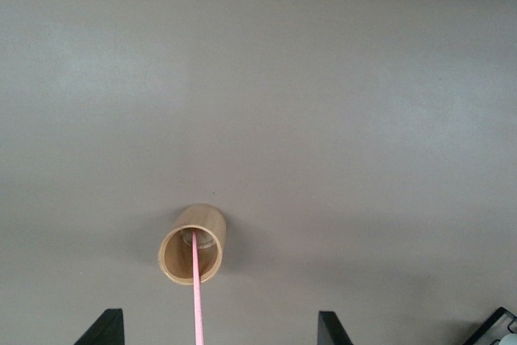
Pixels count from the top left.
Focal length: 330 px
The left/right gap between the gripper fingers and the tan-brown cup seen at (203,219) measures 4 centimeters to the left.
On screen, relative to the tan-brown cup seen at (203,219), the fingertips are lower.
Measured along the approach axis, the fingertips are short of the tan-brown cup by 28 centimeters.
